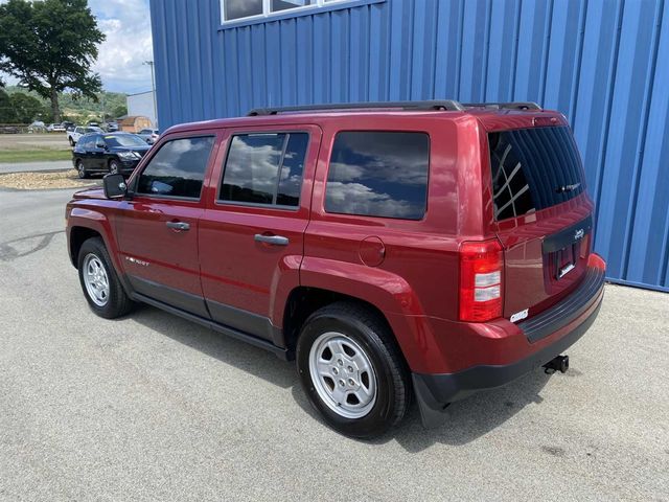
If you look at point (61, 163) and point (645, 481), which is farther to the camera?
point (61, 163)

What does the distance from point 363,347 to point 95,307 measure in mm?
3339

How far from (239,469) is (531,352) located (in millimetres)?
1635

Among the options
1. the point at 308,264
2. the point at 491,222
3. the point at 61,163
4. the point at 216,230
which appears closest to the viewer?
the point at 491,222

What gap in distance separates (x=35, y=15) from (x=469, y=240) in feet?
275

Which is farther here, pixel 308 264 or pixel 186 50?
pixel 186 50

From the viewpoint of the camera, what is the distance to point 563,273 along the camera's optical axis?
9.89ft

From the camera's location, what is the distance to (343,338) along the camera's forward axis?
2.99 metres

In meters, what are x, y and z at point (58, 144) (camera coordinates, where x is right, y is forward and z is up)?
(-22.59, 42.75, 8.67)

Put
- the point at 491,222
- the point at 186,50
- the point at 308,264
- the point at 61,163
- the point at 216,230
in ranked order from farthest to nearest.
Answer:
the point at 61,163 > the point at 186,50 > the point at 216,230 > the point at 308,264 > the point at 491,222

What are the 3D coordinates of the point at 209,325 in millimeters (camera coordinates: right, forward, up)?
(-926, 3879, -554)

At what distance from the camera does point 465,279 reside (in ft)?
7.99

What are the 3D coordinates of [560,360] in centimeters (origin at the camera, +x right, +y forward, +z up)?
(130, 300, -63)

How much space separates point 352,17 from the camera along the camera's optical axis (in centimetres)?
739

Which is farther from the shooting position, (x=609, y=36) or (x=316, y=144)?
(x=609, y=36)

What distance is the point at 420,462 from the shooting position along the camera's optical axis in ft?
9.27

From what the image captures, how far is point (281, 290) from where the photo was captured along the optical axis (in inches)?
125

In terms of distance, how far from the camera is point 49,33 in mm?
70250

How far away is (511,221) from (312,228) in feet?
3.55

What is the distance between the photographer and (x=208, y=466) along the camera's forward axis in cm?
280

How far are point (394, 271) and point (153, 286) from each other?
244 centimetres

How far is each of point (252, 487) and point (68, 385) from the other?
6.01 feet

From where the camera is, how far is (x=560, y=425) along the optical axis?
3.17m
